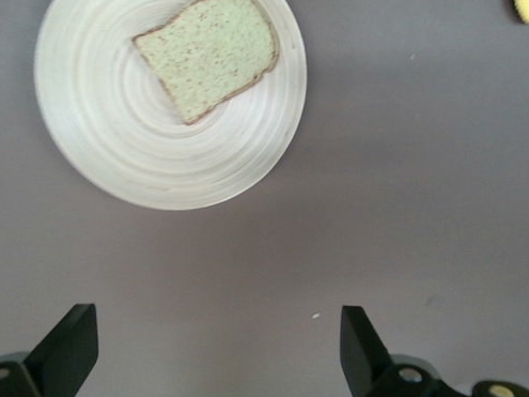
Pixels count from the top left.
width of the bread at (218, 45) in scene = 0.14 metres
d(the plate at (111, 120), the bread at (218, 45)) = 0.15 metres
the bread at (218, 45) range from camera = 0.46 metres
the plate at (111, 120) camera depth = 0.49 metres
